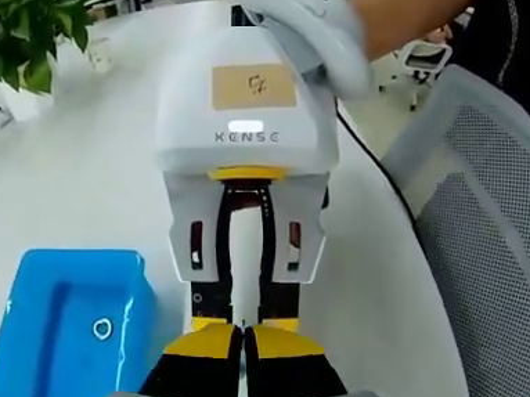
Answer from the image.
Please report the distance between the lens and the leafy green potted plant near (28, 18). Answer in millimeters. The camera is 306 mm from the leafy green potted plant near (28, 18).
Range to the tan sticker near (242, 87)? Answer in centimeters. About 8.3 cm.
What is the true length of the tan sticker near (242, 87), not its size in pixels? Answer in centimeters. My estimate is 2.5 cm.
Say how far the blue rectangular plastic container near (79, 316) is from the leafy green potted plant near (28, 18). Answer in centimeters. Roughly 44.0 cm in a straight line.
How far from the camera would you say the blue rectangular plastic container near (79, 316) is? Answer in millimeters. The depth is 217 mm.
